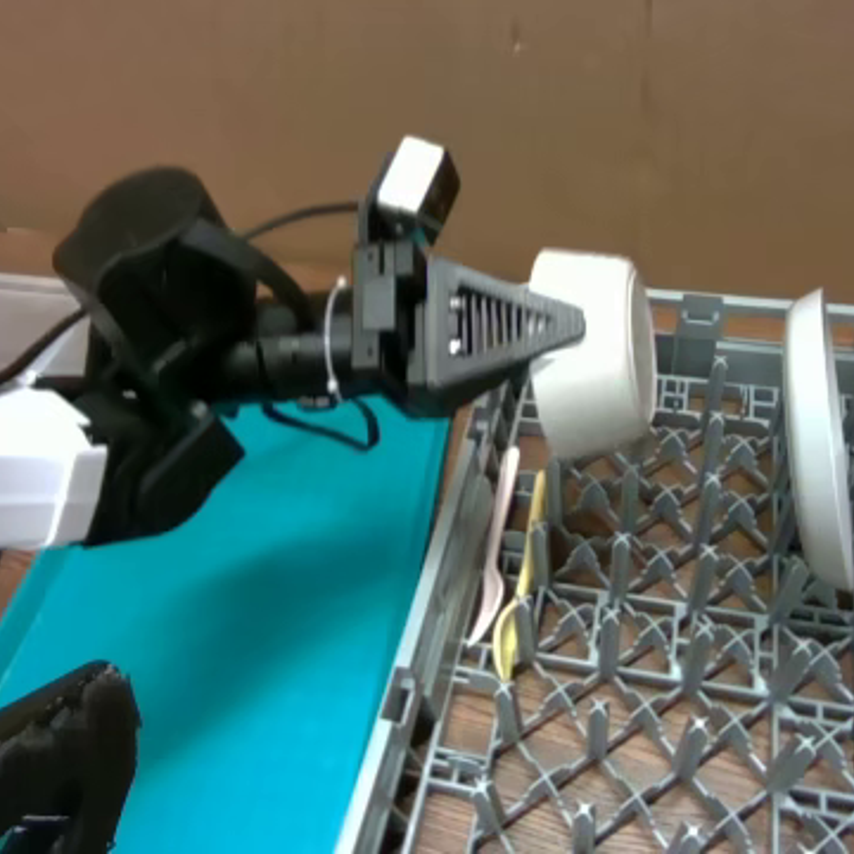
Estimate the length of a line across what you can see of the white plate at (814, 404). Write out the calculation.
Physical size ~ 15.9 cm
Edges: (801, 297), (830, 585)
Size in pixels = sqrt((830 - 801)**2 + (585 - 297)**2) = 289 px
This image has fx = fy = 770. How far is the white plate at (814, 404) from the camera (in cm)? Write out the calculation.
Depth = focal length * physical size / size in pixels = 770 * 15.9 / 289 = 42.4 cm
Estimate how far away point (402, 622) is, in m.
0.545
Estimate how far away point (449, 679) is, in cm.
50.0
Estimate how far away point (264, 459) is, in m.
0.650
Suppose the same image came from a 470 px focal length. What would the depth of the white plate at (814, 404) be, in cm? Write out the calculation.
Depth = focal length * physical size / size in pixels = 470 * 15.9 / 289 = 25.9 cm
